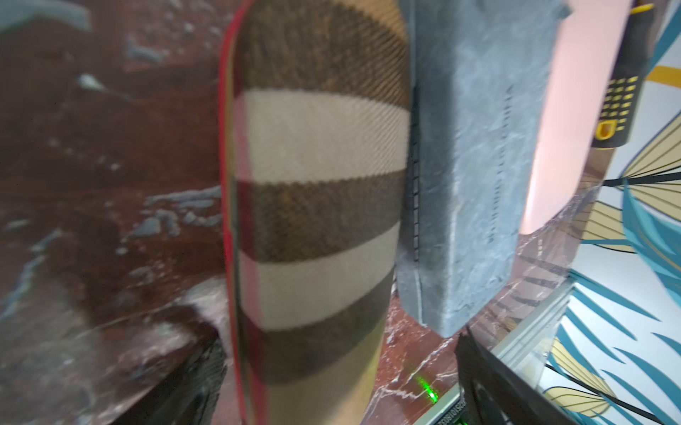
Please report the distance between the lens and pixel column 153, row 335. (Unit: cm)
Maybe 8.3cm.
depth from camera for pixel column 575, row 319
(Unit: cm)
42.3cm.
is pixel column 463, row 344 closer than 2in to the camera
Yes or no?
No.
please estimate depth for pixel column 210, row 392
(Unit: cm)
8.5cm, roughly.
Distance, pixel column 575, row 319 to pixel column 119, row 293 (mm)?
roughly 621mm
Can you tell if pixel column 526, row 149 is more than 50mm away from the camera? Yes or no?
Yes.
